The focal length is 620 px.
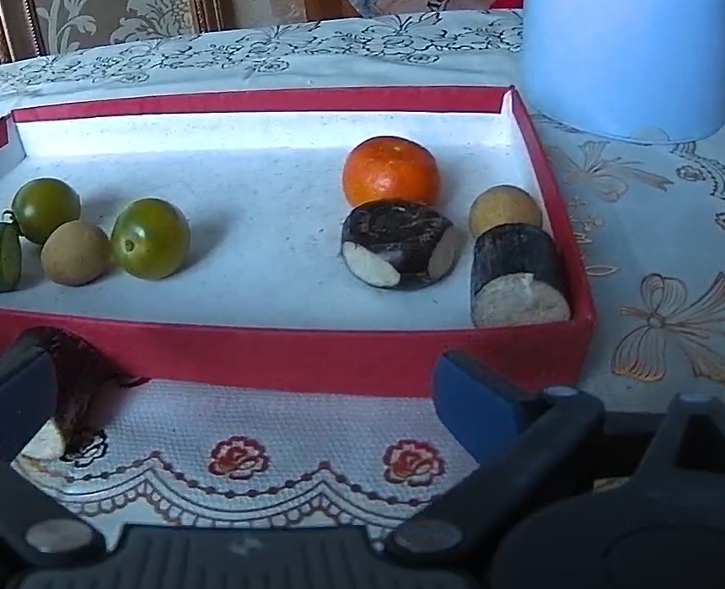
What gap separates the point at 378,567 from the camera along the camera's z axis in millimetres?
57

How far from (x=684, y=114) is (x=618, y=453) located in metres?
0.320

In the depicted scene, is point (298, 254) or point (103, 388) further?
point (298, 254)

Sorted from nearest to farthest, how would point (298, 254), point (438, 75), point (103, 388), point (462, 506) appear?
point (462, 506) → point (103, 388) → point (298, 254) → point (438, 75)

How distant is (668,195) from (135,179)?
0.288 metres

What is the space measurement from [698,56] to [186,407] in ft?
1.096

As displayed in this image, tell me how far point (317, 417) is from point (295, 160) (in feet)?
0.577

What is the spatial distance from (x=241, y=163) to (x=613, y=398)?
23.2 centimetres

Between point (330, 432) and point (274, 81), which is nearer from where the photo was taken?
point (330, 432)

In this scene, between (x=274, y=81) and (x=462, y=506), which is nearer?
(x=462, y=506)

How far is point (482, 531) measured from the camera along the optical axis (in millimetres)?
64

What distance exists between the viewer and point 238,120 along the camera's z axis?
1.127ft

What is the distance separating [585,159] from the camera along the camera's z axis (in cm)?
32.5

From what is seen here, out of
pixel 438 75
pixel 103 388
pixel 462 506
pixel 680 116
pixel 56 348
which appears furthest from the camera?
pixel 438 75

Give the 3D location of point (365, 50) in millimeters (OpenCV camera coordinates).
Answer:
(7, -204, 503)

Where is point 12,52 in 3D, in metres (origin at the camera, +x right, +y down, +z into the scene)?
(-0.524, -0.360, 0.791)

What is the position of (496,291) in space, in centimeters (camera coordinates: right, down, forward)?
(4.4, 0.0, 20.4)

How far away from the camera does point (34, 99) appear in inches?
18.03

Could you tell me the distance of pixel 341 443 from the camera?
0.631 feet

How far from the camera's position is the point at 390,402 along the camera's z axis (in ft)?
0.672

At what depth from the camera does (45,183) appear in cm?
27.3

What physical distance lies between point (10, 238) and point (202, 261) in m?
0.088

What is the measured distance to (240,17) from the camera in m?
1.115
